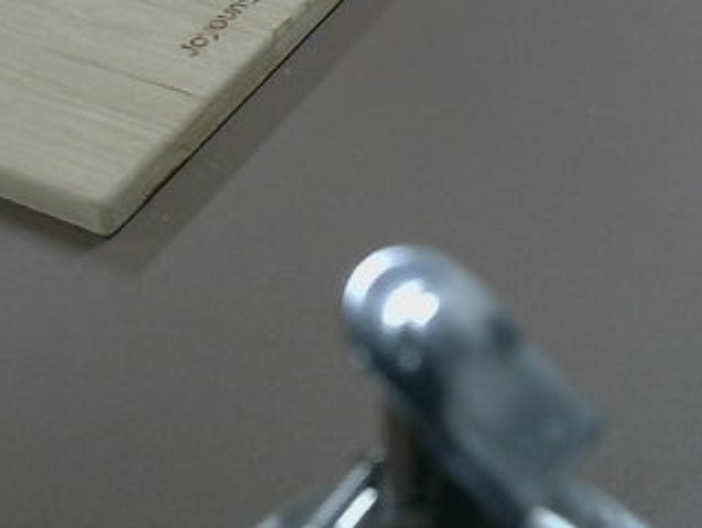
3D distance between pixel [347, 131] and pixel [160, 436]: 148 millimetres.
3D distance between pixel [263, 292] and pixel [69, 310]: 63 millimetres.
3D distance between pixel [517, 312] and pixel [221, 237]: 107 millimetres.
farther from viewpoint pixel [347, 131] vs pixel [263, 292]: Pixel [347, 131].
